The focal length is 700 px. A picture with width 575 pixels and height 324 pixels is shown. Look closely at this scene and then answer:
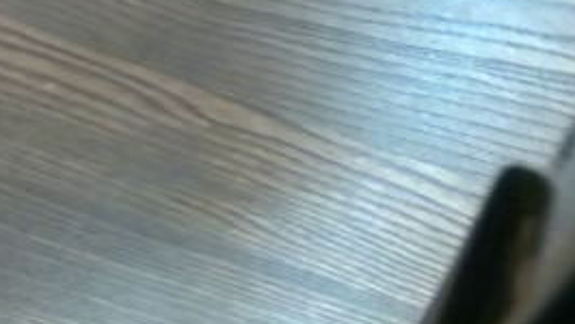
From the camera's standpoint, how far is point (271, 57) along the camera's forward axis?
34.3 cm

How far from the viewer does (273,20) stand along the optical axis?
340 millimetres

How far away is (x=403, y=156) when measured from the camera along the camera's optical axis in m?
0.350

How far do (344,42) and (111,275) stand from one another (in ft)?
0.542

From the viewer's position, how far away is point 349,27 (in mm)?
339

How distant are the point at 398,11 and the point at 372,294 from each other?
14.4 centimetres

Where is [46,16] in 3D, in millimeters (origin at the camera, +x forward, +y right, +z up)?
(343, -109, 66)

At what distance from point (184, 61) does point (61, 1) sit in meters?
0.061

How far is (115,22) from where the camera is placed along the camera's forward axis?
0.343 meters

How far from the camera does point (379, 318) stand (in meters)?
0.365

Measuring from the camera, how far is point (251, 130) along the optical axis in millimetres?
350

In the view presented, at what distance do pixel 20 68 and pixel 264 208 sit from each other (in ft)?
0.430

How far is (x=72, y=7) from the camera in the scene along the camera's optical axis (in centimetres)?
34.2

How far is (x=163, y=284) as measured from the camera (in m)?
0.365

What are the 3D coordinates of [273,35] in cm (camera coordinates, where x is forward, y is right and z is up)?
(34.1, -0.5, 5.9)

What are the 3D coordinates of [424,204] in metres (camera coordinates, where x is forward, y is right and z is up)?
(0.354, 0.071, -0.022)

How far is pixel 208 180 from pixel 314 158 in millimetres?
53

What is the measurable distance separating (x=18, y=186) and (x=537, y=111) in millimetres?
258
